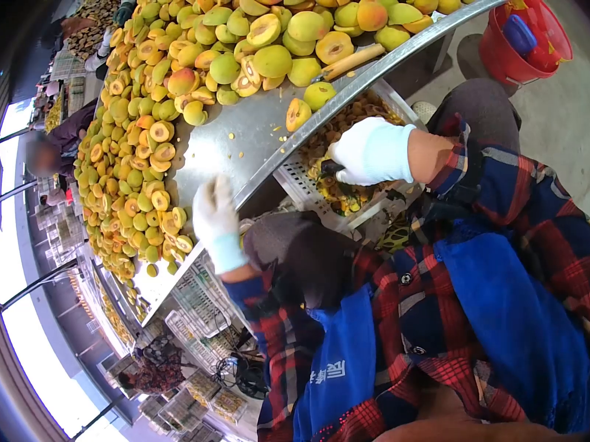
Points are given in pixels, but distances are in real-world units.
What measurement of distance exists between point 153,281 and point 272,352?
35.60 inches

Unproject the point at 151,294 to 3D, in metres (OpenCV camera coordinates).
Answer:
(-0.757, 0.372, 0.967)

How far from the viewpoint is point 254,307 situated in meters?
0.335

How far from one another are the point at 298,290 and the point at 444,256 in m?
0.258

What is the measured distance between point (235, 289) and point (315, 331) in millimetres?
143

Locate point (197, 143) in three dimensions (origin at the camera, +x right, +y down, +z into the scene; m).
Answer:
(-0.254, -0.198, 0.521)

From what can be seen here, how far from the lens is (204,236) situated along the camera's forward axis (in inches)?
13.00

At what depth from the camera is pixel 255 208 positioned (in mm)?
987

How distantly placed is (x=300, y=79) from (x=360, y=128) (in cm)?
16.9

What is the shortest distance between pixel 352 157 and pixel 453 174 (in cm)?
12.5

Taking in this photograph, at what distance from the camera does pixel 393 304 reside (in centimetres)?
20.9

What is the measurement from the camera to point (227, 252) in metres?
0.322

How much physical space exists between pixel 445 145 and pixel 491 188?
70mm

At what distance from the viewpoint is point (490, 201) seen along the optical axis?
178 millimetres

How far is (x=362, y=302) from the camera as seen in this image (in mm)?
240

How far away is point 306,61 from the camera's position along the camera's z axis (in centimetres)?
31.5

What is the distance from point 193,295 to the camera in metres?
1.160

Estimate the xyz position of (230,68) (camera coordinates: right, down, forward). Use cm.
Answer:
(-12.7, -28.7, 34.2)
